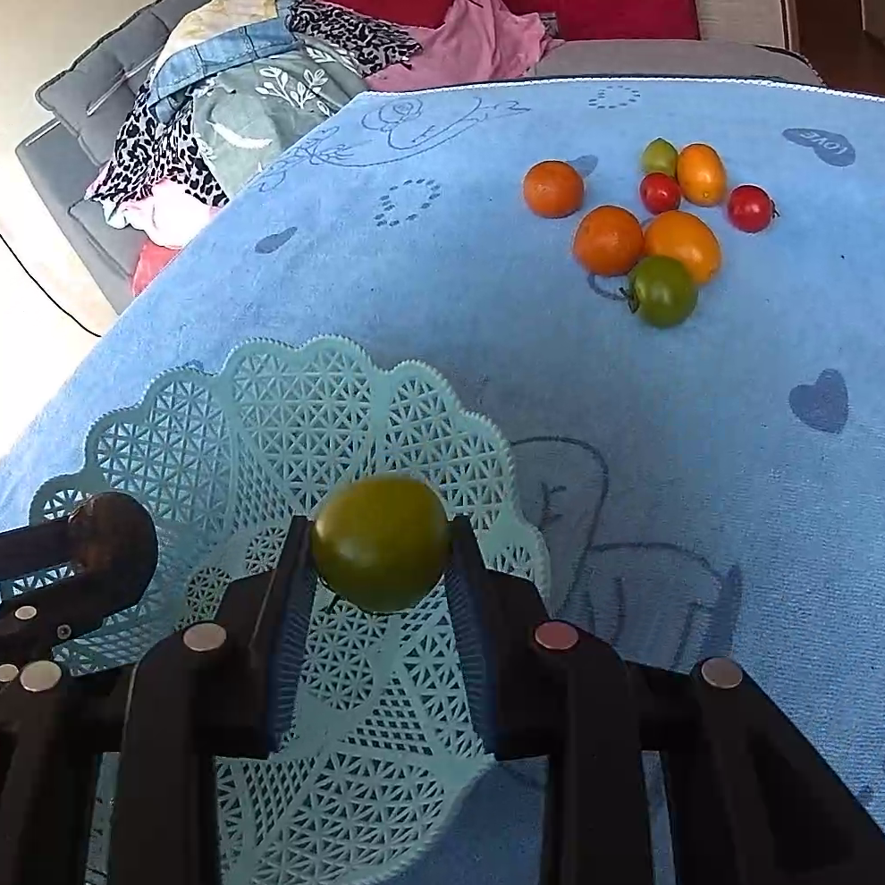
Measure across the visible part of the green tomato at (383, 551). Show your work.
Actual span ≈ 3.0 cm
Edges: (369, 475), (395, 612)
Apparent span = sqrt((395 - 369)^2 + (612 - 475)^2) = 139 px
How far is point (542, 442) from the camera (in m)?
0.224
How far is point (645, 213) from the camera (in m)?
0.300
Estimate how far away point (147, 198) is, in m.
1.359
